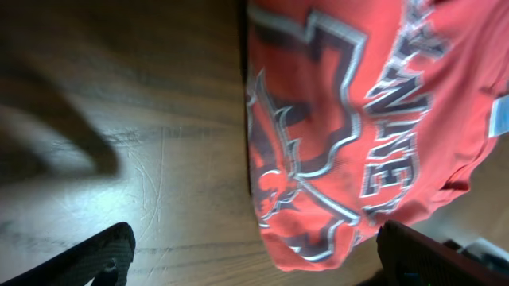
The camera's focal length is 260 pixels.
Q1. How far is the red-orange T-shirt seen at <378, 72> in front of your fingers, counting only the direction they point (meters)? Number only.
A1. 0.047

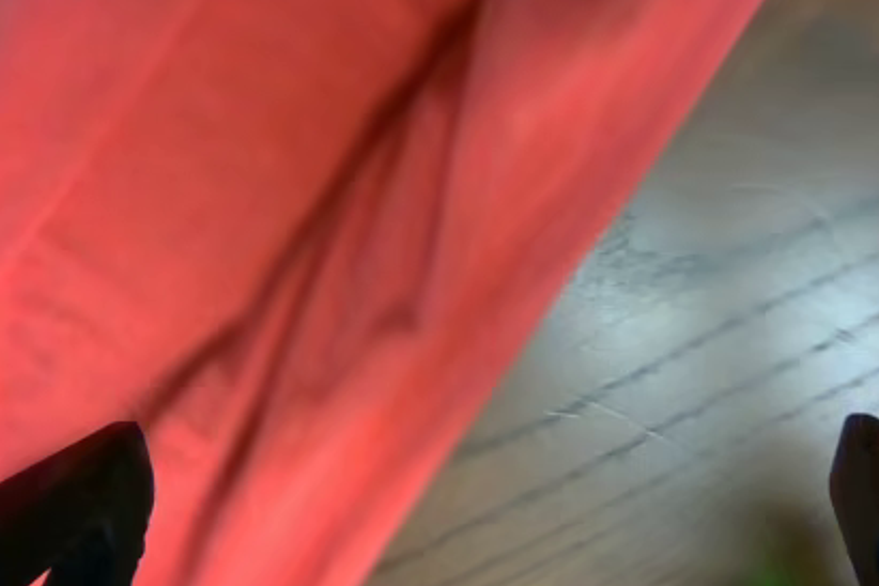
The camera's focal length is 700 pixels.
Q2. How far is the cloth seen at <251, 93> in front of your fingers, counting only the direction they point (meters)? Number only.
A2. 0.122

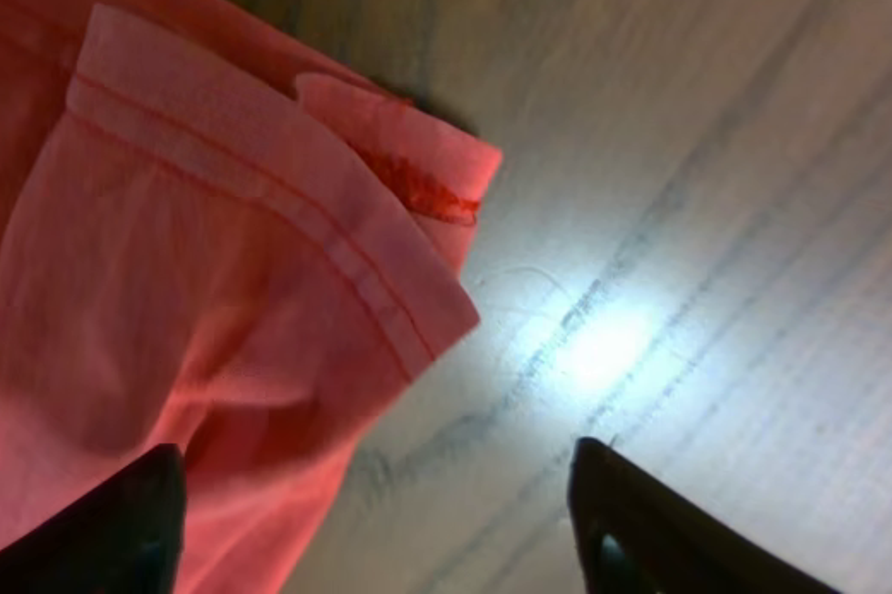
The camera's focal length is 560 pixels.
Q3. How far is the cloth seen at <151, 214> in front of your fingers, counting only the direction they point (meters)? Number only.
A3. 0.026

